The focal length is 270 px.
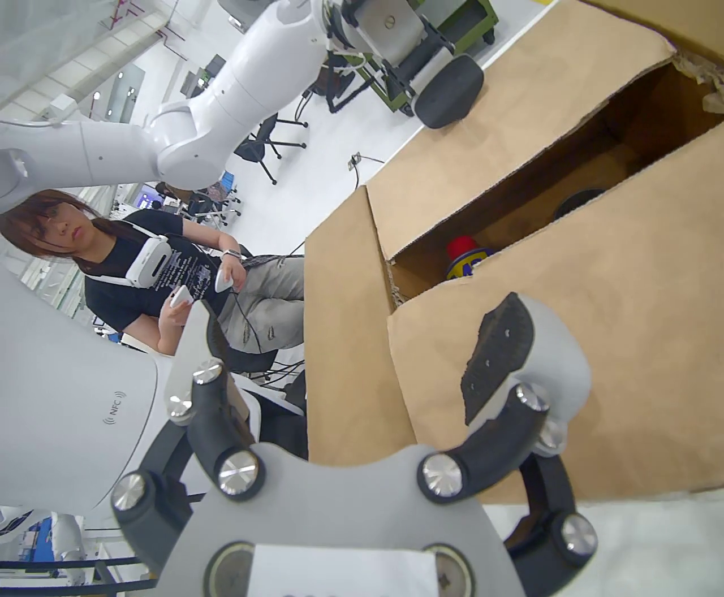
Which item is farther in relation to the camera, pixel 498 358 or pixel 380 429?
pixel 380 429

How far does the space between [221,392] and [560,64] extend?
28.7 cm

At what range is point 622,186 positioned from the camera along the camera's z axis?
0.419ft

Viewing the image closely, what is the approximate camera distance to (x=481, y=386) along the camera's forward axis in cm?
8.5

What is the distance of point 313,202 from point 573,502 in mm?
2298

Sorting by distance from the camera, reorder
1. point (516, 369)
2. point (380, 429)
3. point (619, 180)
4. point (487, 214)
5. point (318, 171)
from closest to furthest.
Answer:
1. point (516, 369)
2. point (380, 429)
3. point (619, 180)
4. point (487, 214)
5. point (318, 171)

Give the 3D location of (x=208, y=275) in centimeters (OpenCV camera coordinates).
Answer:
(-49.2, -4.6, 92.2)

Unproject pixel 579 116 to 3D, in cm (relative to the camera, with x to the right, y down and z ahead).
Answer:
(14.3, -10.8, 15.5)

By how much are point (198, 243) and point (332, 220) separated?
77.4cm

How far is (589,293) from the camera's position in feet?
0.417

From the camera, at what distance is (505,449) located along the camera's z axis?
0.198 feet

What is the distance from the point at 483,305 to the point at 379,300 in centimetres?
9.3

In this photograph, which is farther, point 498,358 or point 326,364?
point 326,364

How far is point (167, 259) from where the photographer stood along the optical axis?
808 mm

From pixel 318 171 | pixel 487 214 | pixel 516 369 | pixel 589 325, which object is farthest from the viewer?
pixel 318 171

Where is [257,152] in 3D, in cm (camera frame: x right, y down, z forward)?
(-98.3, -141.0, 276.5)

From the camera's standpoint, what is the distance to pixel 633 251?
11.8cm

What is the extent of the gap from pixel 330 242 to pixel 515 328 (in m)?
0.275

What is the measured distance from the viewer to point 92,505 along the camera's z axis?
279 millimetres

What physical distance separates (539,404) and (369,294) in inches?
7.40

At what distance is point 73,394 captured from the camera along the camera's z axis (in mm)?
271

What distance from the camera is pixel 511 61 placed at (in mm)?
212
